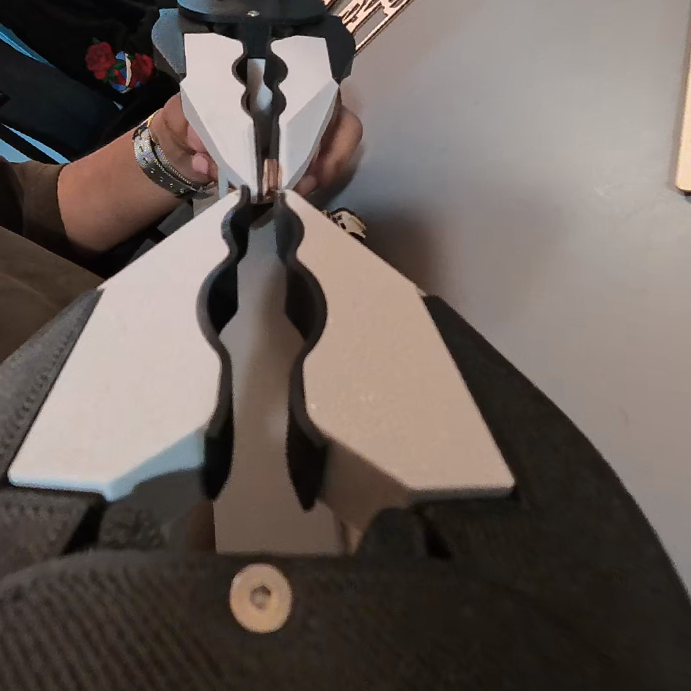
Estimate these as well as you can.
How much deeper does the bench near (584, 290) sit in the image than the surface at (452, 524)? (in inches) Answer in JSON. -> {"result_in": 4.4}
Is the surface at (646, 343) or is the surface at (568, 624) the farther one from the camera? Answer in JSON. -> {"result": "surface at (646, 343)"}
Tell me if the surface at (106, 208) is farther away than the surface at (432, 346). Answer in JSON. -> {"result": true}
